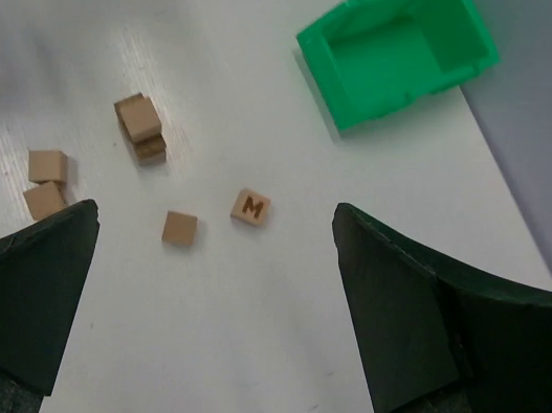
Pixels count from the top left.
If the gripper closed right now aiming at the wood block @ (180, 227), on which side of the gripper, from the camera's view, would the wood block @ (180, 227) be left behind, left or right? left
To bring the wood block @ (180, 227) and the gripper together by moving only the gripper, which way should it go in the camera view: left or right? left
After spinning the image a half circle, would the green bin @ (396, 44) lie right or left of centre? left
